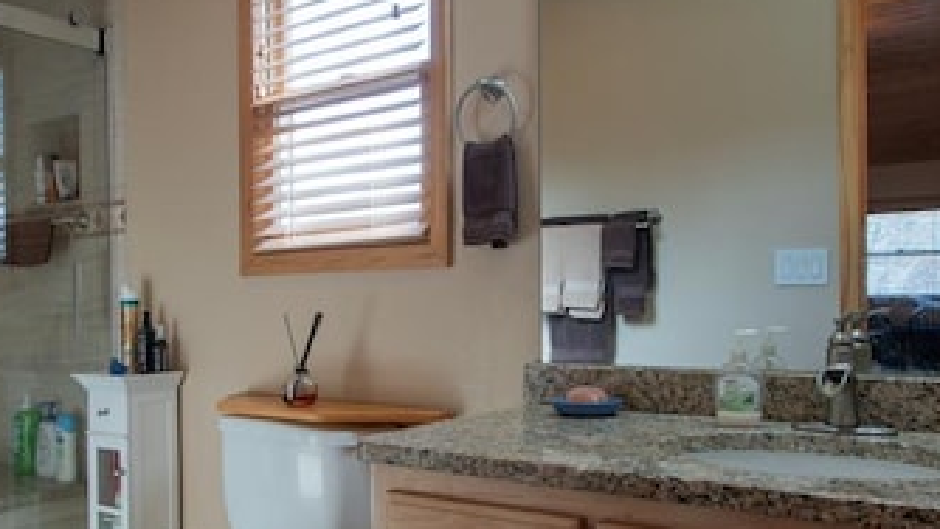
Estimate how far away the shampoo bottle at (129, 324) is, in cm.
238.7
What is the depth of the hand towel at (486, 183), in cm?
168.8
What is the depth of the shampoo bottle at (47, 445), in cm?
275.0
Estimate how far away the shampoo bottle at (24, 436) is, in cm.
278.5
